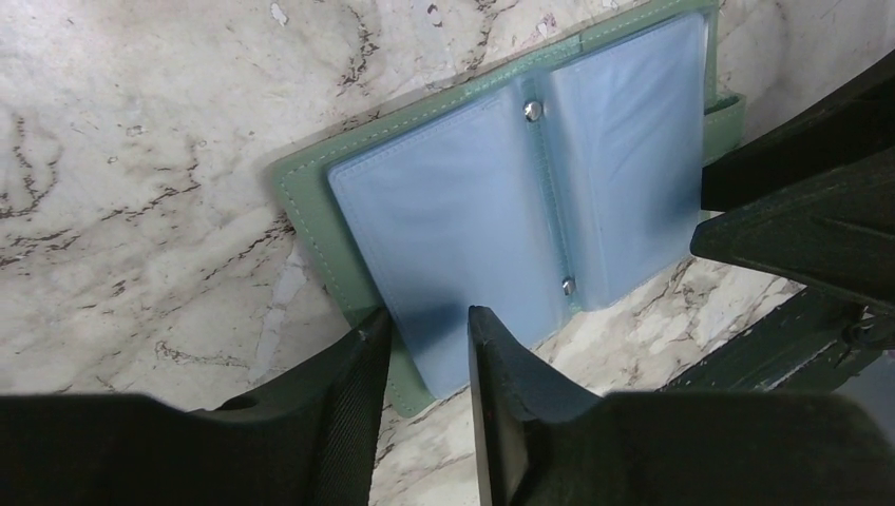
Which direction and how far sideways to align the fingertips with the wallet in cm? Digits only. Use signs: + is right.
+2.5
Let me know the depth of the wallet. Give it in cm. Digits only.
14.8
